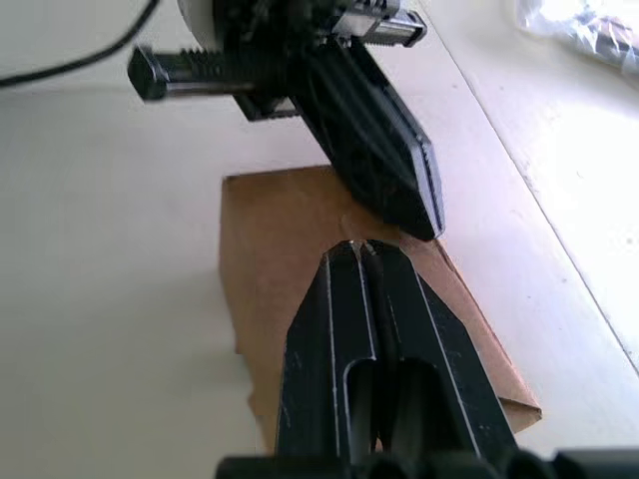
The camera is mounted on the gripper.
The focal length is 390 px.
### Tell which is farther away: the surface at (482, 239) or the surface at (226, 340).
Farther: the surface at (482, 239)

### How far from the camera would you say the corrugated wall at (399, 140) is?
This photo doesn't show any corrugated wall.

